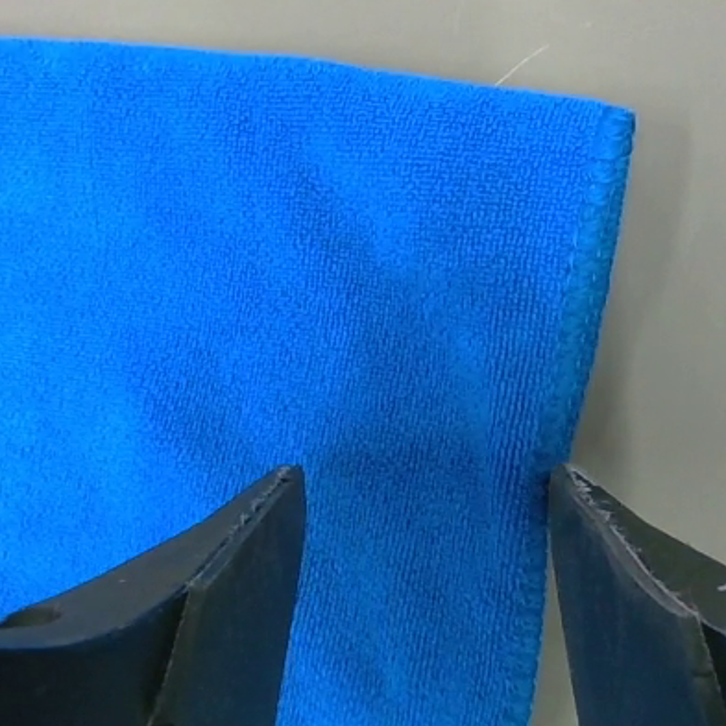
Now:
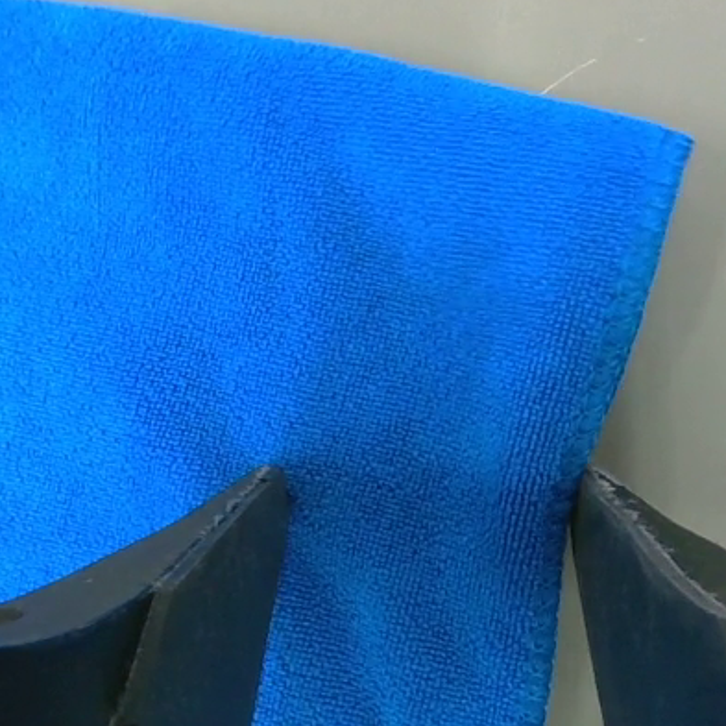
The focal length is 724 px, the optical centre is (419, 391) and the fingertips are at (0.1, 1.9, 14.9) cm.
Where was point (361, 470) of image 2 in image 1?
[354, 448]
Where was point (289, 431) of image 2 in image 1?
[284, 414]
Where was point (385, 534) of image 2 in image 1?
[380, 507]
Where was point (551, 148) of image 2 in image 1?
[497, 136]
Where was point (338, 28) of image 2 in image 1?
[303, 39]
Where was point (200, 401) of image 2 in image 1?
[200, 395]
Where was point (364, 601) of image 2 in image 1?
[364, 570]
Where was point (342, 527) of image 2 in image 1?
[342, 504]
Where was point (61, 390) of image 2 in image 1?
[75, 395]
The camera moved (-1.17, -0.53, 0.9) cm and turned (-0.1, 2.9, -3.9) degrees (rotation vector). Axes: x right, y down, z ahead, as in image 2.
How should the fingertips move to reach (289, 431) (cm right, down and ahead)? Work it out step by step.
In image 1: (284, 414)
Lens distortion: small
With the camera's turn undone = (284, 414) rotated by (0.1, -2.9, 3.9) degrees = (244, 402)
Shift in x = 244 - 289 = -45 px
Pixels from centre = 244 - 419 = -175 px
Depth = (focal length * move right - pixels from centre * move ahead) / shift = (724 * (-1.17) - (-175) * 0.9) / (-45) = (-847.08 - (-157.5)) / (-45) = -689.58 / (-45) = 15.3 cm
Right of the camera = (x - centre x) * depth / focal length = (289 - 419) * 15.3 / 724 = -2.7 cm
Down from the camera = (y - centre y) * depth / focal length = (431 - 391) * 15.3 / 724 = 0.8 cm
From the fingertips = (right, down, depth) - fingertips = (-2.7, 0.8, 15.3) - (0.1, 1.9, 14.9) = (-2.8, -1.1, 0.4) cm
Would the fingertips close on that exact spot? maybe
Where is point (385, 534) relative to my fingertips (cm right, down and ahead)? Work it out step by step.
In image 1: (380, 507)
Lens distortion: small
With the camera's turn undone = (380, 507) rotated by (0.1, -2.9, 3.9) degrees = (335, 502)
Shift in x = 335 - 385 = -50 px
Pixels from centre = 335 - 419 = -84 px
Depth = (focal length * move right - pixels from centre * move ahead) / shift = (724 * (-1.17) - (-84) * 0.9) / (-50) = (-847.08 - (-75.6)) / (-50) = -771.48 / (-50) = 15.4 cm
Right of the camera = (x - centre x) * depth / focal length = (385 - 419) * 15.4 / 724 = -0.7 cm
Down from the camera = (y - centre y) * depth / focal length = (534 - 391) * 15.4 / 724 = 3.0 cm
From the fingertips = (right, down, depth) - fingertips = (-0.7, 3.0, 15.4) - (0.1, 1.9, 14.9) = (-0.8, 1.1, 0.5) cm
Would the fingertips close on that exact spot? maybe
